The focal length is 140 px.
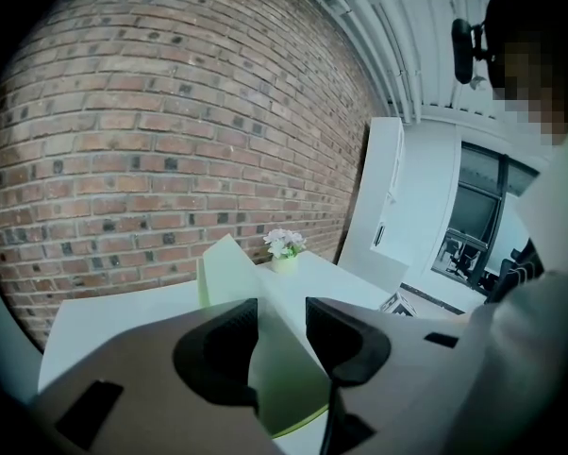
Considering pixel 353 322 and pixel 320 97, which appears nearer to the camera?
pixel 353 322

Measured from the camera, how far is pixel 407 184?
1.668 metres

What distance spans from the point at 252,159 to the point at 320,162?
1.496 ft

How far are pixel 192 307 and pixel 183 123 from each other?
1.838ft

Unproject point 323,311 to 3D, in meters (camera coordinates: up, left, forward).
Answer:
(-0.059, -0.027, 0.089)

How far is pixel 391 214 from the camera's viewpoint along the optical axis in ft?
6.133

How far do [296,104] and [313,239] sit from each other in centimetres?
82.4

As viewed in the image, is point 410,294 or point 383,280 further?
point 410,294

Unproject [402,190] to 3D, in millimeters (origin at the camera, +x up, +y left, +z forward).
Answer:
(556, -1755, 1723)

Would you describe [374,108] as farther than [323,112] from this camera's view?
Yes

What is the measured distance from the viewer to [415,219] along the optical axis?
164.0 cm

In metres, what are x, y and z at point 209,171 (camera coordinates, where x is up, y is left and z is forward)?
(0.188, 0.246, 0.427)

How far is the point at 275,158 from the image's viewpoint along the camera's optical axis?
581mm

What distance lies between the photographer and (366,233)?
114.4cm

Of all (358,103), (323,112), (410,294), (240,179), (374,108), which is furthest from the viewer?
(410,294)

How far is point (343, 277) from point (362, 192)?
82.9cm

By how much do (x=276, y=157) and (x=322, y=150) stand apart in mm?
351

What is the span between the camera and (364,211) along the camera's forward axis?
1147mm

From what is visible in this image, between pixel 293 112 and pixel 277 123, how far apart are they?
0.118 metres

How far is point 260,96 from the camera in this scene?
43.4 centimetres

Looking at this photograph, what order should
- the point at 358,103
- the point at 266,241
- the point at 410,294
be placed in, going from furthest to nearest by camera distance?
the point at 410,294 > the point at 358,103 > the point at 266,241

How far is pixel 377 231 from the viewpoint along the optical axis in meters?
1.146

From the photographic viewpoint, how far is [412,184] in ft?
5.298
